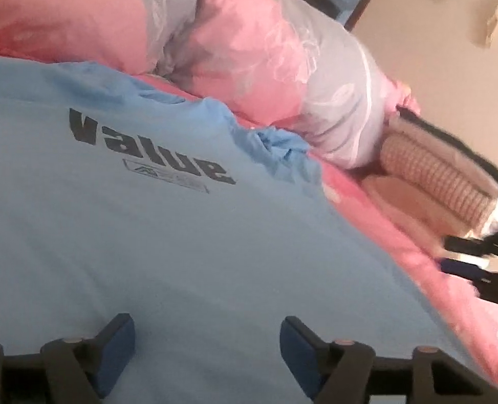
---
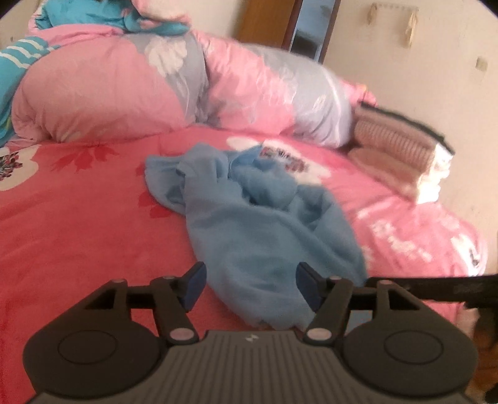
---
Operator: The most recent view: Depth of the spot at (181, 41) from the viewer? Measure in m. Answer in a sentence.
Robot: Along the camera's viewing axis, the spot at (181, 41) is 0.393 m out.
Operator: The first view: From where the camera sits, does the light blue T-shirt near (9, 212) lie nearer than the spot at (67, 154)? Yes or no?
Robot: yes
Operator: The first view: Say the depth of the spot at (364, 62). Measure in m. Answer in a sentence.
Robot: The spot at (364, 62) appears at a camera distance of 0.683 m.
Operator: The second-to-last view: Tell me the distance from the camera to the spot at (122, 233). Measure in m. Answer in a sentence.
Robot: The camera is separated from the spot at (122, 233) by 0.202 m.
